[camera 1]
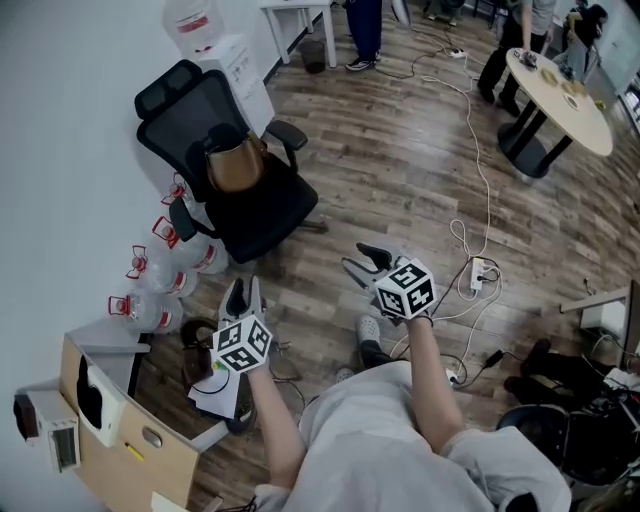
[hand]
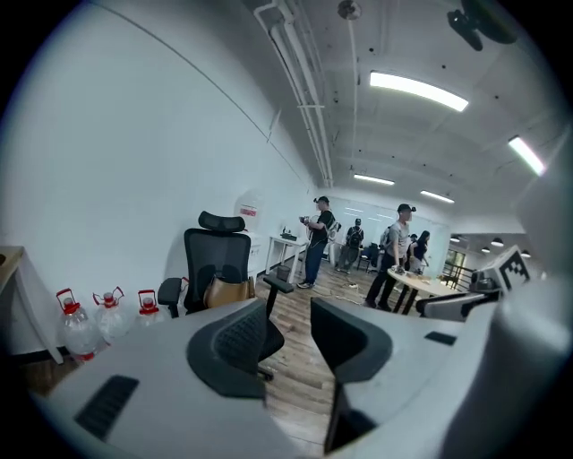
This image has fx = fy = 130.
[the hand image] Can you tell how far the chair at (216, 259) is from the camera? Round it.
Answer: 94 centimetres
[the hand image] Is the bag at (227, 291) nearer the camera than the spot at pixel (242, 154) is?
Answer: yes
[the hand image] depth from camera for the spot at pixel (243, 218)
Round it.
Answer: 146 centimetres
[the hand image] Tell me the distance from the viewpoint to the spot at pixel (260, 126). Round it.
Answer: 148 centimetres
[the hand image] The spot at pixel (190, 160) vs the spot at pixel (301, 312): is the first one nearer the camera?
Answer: yes
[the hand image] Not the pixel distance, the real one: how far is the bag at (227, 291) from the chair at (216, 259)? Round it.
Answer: 27 centimetres
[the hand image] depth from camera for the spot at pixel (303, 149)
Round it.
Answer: 297 centimetres
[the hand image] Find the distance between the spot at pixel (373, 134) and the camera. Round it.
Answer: 288 centimetres
